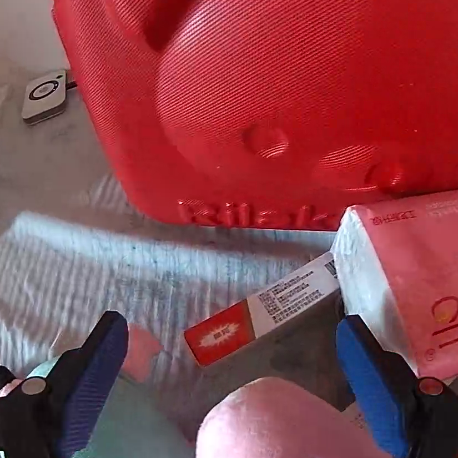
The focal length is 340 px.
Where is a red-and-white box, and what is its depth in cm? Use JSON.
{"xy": [272, 309], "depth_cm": 17.7}
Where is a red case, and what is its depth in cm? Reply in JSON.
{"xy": [293, 39], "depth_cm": 9.8}
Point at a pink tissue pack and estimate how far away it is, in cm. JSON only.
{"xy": [453, 279], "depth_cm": 11.5}
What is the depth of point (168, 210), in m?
0.208
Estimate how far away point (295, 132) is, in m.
0.127
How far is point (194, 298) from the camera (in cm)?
21.9
